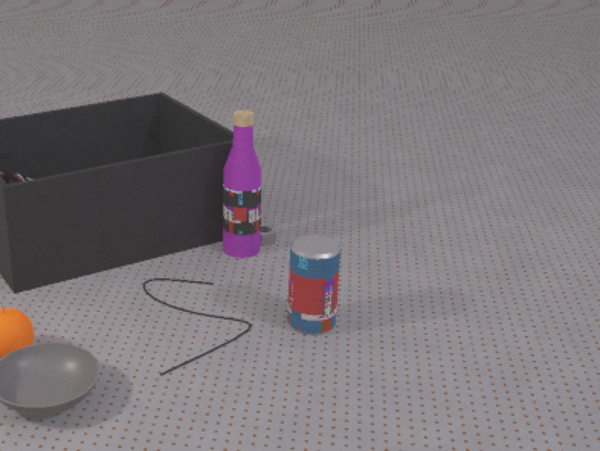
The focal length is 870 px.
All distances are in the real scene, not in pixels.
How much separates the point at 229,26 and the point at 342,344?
74.87 inches

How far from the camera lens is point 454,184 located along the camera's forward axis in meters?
1.700

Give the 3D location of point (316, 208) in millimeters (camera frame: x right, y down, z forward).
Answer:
(29, -30, 1572)

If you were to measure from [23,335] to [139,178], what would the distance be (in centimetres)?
32.9

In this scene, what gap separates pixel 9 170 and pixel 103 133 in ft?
0.601

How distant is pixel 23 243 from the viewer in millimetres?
1227

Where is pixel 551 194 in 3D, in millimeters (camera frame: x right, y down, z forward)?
(455, -57, 1671)

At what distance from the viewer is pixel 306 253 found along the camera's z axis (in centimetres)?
114.5

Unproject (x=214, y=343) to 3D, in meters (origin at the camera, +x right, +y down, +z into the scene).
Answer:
(-0.114, 0.157, 1.163)

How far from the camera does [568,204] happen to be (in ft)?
5.367

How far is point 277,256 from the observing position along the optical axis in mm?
1399

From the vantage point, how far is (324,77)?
92.38 inches

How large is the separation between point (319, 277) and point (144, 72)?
136.3cm

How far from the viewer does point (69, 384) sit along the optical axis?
1.053m

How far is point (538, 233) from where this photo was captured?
1.520 m

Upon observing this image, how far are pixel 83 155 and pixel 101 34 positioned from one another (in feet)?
4.300

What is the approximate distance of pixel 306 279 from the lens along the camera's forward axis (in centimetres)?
115.6
